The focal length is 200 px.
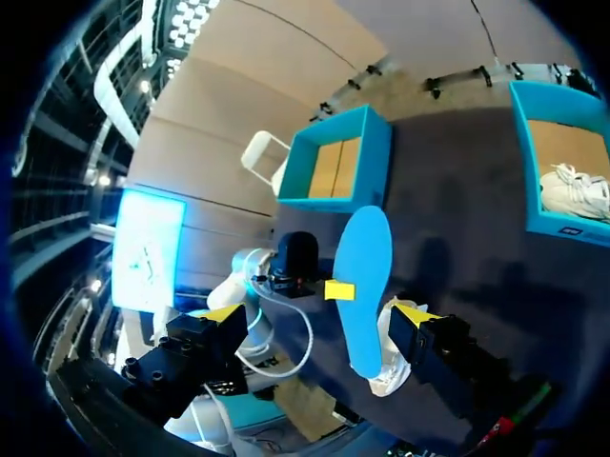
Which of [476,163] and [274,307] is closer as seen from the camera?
[476,163]

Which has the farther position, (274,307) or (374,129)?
(274,307)

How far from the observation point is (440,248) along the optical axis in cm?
41.5

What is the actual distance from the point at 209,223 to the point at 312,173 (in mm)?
1452

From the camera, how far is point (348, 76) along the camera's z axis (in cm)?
176.6

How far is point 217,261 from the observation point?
1.96m

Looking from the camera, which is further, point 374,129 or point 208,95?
point 208,95

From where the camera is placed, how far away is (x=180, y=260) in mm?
1696

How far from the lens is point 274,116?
6.388 ft

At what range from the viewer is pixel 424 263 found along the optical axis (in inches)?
17.34

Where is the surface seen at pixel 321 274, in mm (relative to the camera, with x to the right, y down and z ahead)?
(5, 72, 351)

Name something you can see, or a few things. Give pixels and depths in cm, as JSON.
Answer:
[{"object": "sneaker", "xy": [386, 374], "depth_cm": 34.5}, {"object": "insole", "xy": [367, 268], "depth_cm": 25.0}]

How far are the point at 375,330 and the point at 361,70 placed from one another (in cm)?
249.4

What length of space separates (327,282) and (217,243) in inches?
77.41

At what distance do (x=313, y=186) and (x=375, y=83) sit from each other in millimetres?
1785

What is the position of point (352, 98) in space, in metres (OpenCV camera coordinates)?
(0.383, -1.555, 1.897)

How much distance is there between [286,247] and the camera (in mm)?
329

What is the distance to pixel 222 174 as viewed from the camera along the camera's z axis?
1767 millimetres
